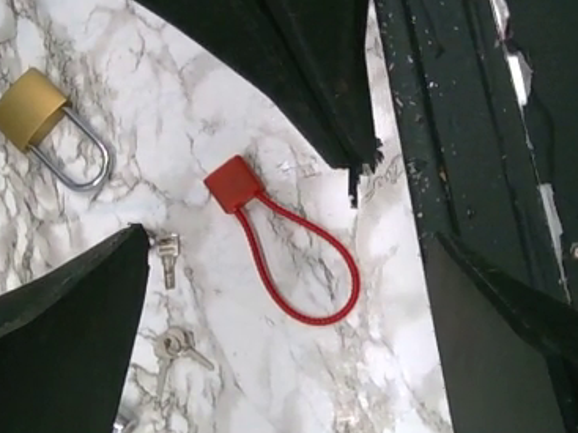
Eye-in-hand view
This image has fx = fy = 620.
If the key seen at (169, 246) were moved to the other side of the brass padlock, which way would it travel in the picture, left or right?
left
Splitting the image down the middle and listing items per half, on which half's list, right or left, does the key seen at (169, 246) appear?
left
If this photo were rotated a quarter turn anticlockwise, which part would the brass padlock end up in, bottom or top?
bottom
Does a band rising from the image's bottom edge touch the brass padlock before it touches the key seen at (169, 246)?
no
